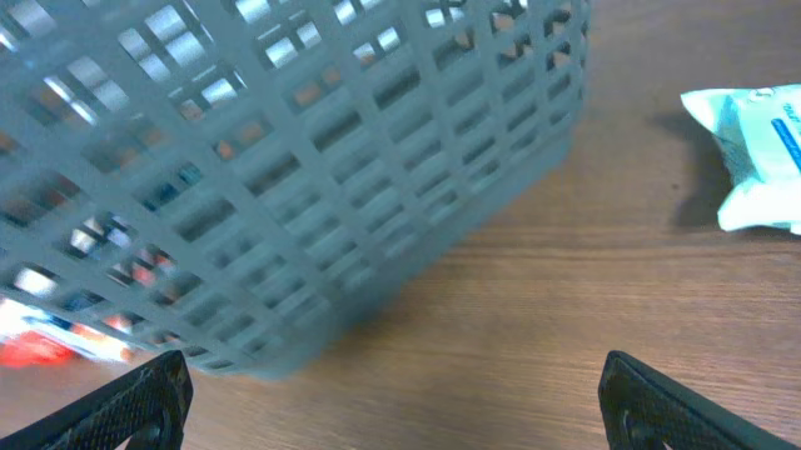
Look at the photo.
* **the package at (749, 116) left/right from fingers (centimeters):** right by 20.9
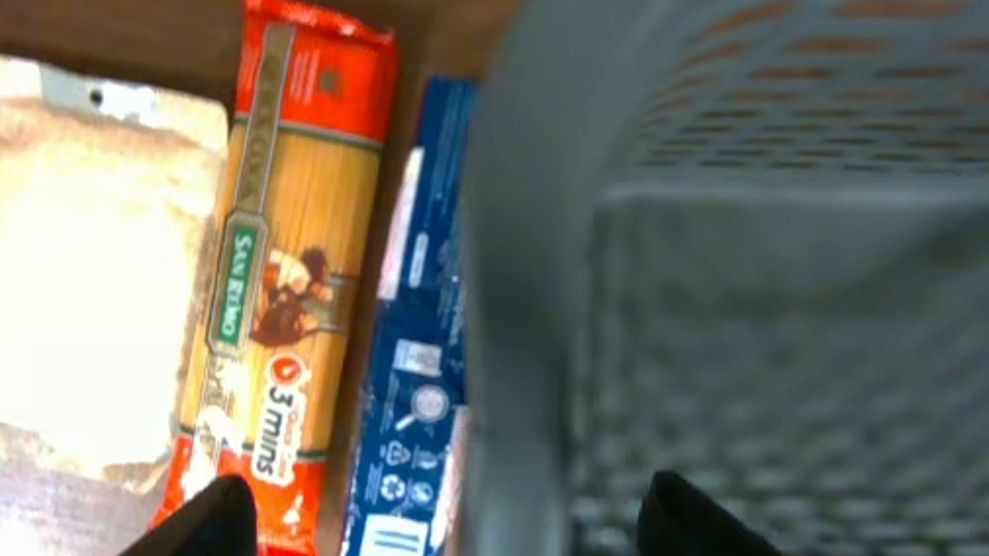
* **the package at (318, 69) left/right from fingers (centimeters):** left by 8.2
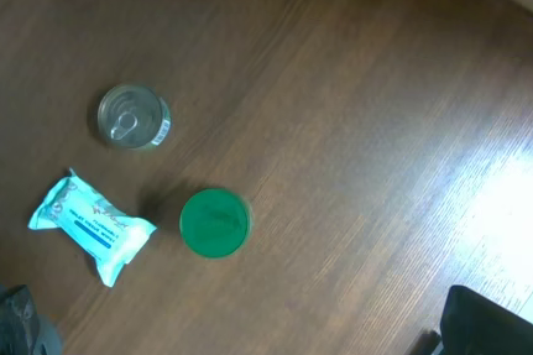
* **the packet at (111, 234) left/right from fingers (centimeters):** left by 14.3
